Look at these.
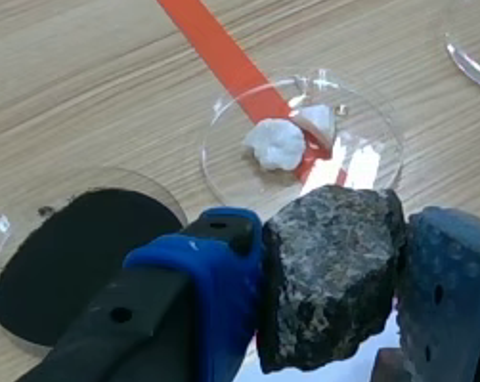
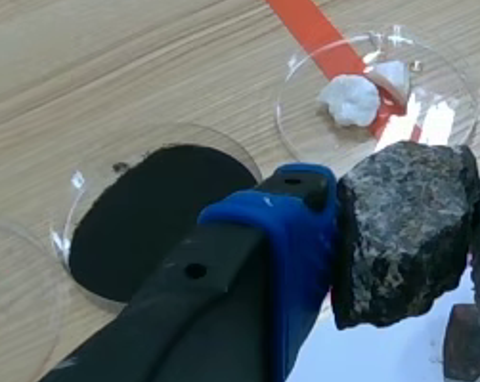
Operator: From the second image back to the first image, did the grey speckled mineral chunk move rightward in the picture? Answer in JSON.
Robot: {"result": "no"}
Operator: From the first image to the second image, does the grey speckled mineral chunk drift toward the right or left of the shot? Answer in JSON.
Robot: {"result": "right"}
